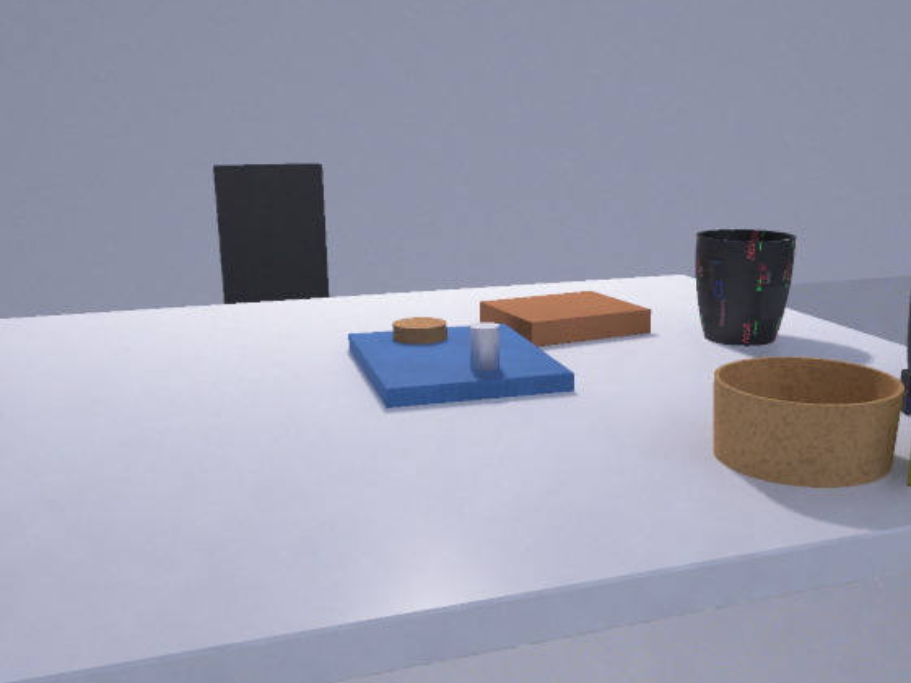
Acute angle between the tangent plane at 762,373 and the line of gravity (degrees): 2
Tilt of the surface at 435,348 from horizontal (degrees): 3
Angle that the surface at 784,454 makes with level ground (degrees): 87
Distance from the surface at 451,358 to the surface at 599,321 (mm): 202
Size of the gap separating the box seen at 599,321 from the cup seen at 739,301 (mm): 49
